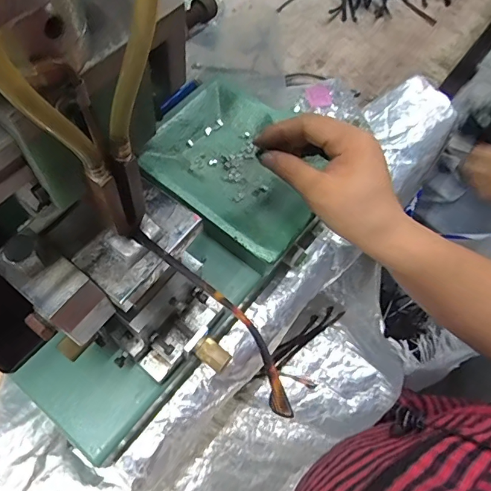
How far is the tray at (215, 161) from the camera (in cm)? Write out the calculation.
Edge pixels: (175, 113), (313, 218)
Physical span ~ 17.6 cm
Apparent span = sqrt((313 - 175)**2 + (218 - 113)**2) = 173 px
Focal length ~ 430 px
Depth = focal length * physical span / apparent span = 430 * 17.6 / 173 = 43.7 cm
